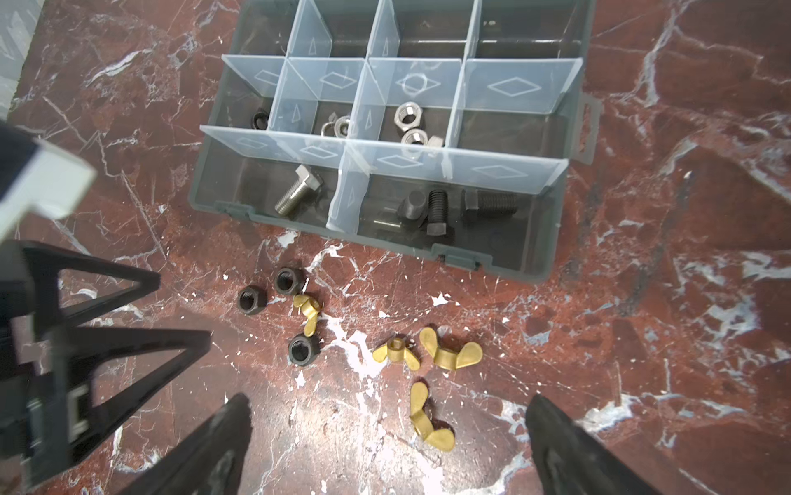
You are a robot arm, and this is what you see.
| the black screw @ (482, 203) vertical alignment error from the gripper's centerline, hand camera | up by 22 mm |
| hand lateral shift for the silver screw @ (309, 181) | left by 66 mm |
| fingertip-to-brass wing nut @ (449, 359) distance | 126 mm |
| end effector to the black screw @ (482, 203) axial | 139 mm |
